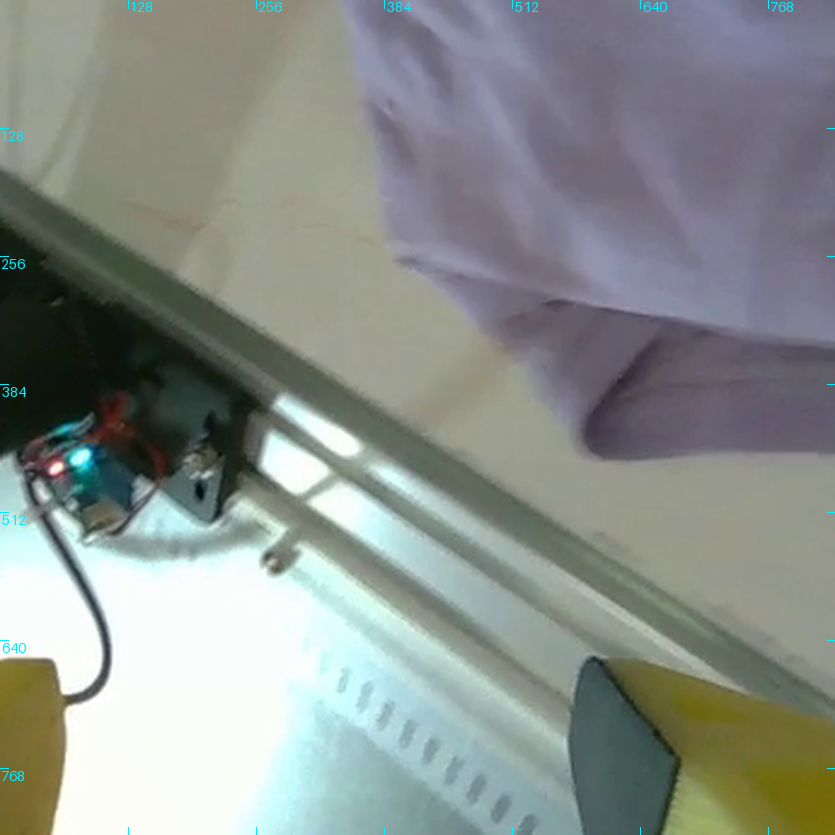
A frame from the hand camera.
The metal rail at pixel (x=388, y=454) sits 0.235 m from the gripper's fingertips.
